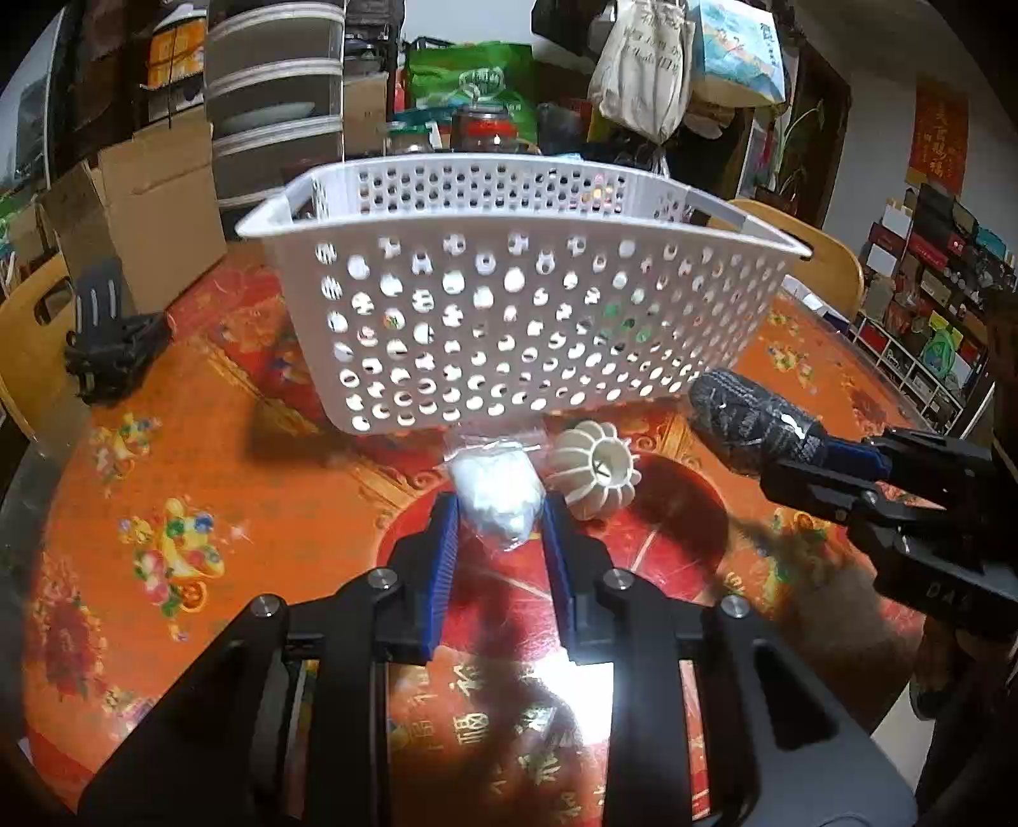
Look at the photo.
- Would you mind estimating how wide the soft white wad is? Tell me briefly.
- Probably around 1.1in.
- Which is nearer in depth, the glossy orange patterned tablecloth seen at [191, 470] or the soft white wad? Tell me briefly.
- The soft white wad is closer.
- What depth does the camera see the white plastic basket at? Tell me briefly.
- I'd estimate 6.2in.
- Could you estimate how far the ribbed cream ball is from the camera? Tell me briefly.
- Roughly 6.0in.
